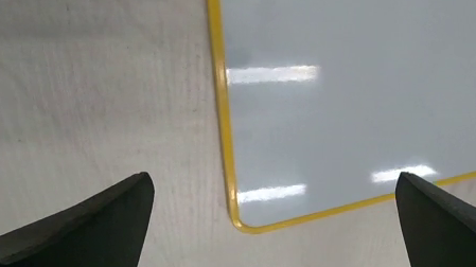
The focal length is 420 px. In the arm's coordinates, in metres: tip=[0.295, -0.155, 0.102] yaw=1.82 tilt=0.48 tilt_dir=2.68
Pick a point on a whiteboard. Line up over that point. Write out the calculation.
Whiteboard: pixel (413, 24)
Spot straight below the gripper: (214, 83)
Offset right in the image ≈ 0.120 m
Offset up in the image ≈ 0.024 m
Image right, in the arm's axes = (cos(yaw), sin(yaw)) = (cos(1.82), sin(1.82)) = (-0.247, 0.969)
Image up, in the arm's axes = (-sin(yaw), cos(yaw)) = (-0.969, -0.247)
Move = offset right × image right + offset up × image up = 0.120 × (-0.247, 0.969) + 0.024 × (-0.969, -0.247) = (-0.053, 0.110) m
Goal = tip + move = (0.295, -0.155) + (-0.053, 0.110) = (0.242, -0.045) m
Distance to move = √((-0.053)² + 0.110²) = 0.122 m
Already lined up (within 0.02 m)? 0.122 ≥ 0.02, so no
